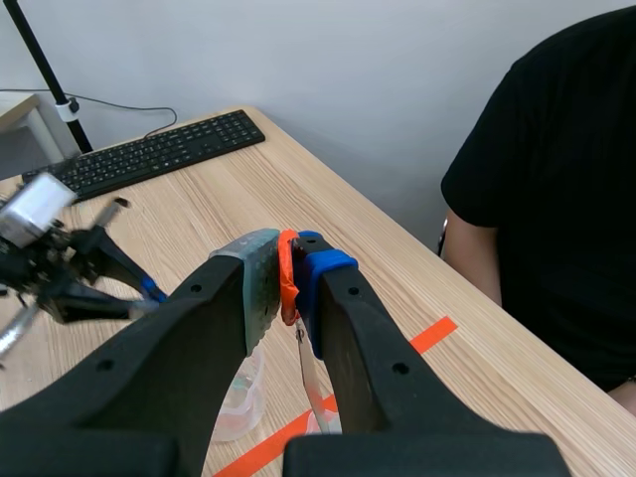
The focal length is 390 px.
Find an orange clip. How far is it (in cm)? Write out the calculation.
Pixel: (290, 313)
Opposite edges: (287, 230), (290, 325)
Span in the image = √((290 − 287)² + (325 − 230)²) = 95 px
Physical span ≈ 3.0 cm
Depth = focal length × physical span ÷ span in the image = 390 × 3.0 ÷ 95 = 12.3 cm
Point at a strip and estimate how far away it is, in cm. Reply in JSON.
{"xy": [263, 452], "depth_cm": 37.2}
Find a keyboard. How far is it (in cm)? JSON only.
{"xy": [93, 174], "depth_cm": 67.1}
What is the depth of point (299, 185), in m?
0.665
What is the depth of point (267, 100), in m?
0.855
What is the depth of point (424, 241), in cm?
112.0
